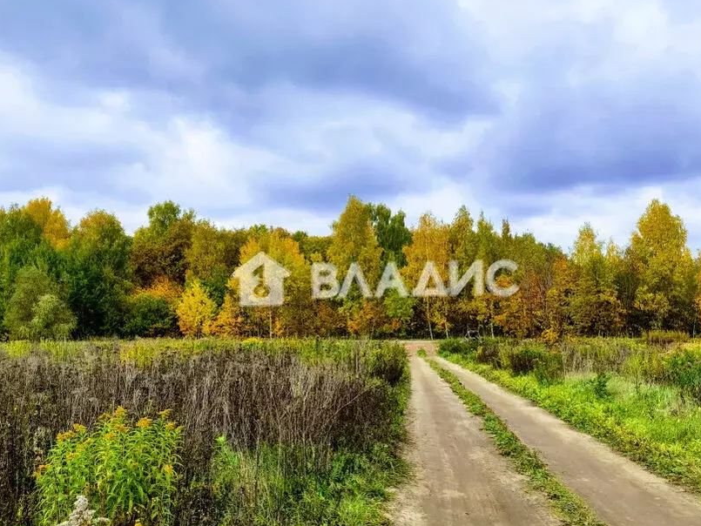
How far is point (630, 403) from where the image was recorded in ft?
36.1

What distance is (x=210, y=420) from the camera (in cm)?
713

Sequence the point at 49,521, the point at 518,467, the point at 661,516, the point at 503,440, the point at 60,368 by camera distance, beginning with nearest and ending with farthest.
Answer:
the point at 49,521, the point at 661,516, the point at 518,467, the point at 503,440, the point at 60,368

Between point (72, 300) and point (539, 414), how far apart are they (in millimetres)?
38424

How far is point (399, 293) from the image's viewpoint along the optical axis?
132 feet

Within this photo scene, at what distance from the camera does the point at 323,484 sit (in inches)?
243

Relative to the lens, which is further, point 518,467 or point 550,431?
point 550,431

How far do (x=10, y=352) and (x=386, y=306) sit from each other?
2653cm

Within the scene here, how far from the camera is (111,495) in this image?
12.6ft

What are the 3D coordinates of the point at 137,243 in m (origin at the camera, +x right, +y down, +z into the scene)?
(-23.15, -2.05, 56.84)

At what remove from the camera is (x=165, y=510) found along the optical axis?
3.81m

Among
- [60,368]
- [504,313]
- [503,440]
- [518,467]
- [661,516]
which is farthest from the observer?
[504,313]

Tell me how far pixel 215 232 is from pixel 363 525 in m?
50.8

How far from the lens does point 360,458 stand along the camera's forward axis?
23.6 feet

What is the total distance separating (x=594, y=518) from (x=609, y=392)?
8.25 m

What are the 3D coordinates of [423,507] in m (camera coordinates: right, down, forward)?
(0.86, 2.87, 5.83)

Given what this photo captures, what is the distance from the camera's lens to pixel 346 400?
359 inches

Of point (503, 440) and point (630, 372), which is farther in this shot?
point (630, 372)

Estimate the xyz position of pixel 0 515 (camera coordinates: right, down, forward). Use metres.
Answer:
(-2.72, 1.98, 4.03)

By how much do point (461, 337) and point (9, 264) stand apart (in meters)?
34.6

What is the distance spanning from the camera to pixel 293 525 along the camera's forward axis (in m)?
4.73

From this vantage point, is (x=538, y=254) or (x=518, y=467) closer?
(x=518, y=467)

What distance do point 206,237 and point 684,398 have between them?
47.2m
